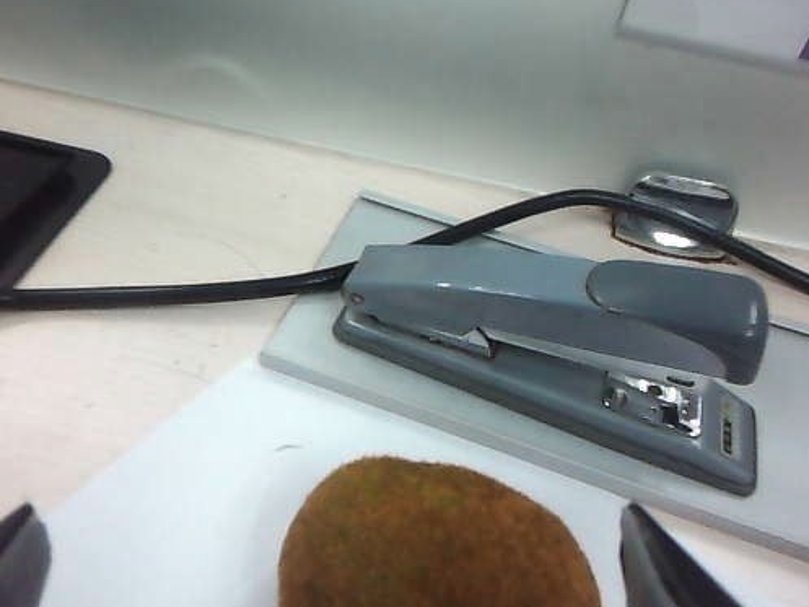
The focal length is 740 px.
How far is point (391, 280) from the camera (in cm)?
22.5
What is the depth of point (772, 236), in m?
0.31
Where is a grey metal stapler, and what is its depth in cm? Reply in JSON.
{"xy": [554, 336], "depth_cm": 21.3}
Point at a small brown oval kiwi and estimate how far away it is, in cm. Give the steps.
Pixel: (432, 545)
Endpoints: (285, 537), (573, 537)
Apparent size = 573 - 285 = 288 px
Real size ≈ 6.2 cm
Depth = focal length · real size / apparent size = 740 · 6.2 / 288 = 15.9 cm
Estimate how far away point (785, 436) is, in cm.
23.4
